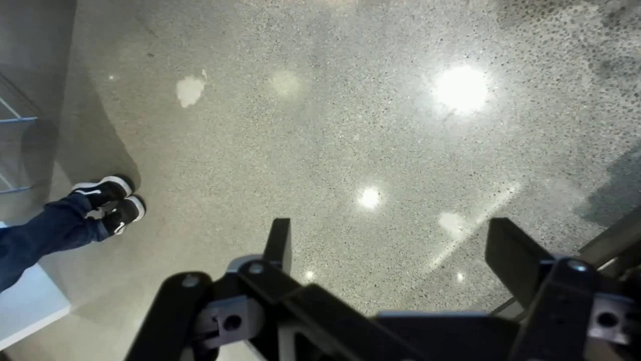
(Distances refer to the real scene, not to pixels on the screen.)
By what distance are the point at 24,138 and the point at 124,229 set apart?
2.674 ft

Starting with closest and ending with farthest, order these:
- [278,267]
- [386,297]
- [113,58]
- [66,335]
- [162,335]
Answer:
[162,335], [278,267], [386,297], [113,58], [66,335]

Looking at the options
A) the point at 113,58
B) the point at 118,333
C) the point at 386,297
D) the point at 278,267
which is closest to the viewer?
the point at 278,267

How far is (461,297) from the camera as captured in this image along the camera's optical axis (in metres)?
1.026

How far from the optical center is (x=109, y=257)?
6.143ft

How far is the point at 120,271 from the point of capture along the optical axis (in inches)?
73.21

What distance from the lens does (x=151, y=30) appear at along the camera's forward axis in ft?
4.200

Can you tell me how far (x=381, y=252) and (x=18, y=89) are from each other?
6.343ft

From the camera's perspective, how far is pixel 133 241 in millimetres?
1725

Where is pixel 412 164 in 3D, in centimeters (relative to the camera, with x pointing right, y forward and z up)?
(23.9, 97.7, 5.1)

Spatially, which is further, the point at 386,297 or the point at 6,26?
the point at 6,26

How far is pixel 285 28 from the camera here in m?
1.036

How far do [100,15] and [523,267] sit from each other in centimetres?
167.6

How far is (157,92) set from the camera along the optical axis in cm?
136.0

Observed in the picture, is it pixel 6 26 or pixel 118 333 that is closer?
pixel 6 26

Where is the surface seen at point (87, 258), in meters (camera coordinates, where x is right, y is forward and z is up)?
(-1.271, 1.986, -0.409)

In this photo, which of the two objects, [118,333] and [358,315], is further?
[118,333]

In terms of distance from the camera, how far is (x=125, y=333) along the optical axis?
2.034 metres

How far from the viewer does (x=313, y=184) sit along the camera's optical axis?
114.7cm

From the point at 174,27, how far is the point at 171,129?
0.361 m

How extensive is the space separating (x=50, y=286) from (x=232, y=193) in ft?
5.389

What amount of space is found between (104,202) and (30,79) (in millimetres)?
727

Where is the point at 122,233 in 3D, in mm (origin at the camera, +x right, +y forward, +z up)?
(-956, 1755, -240)
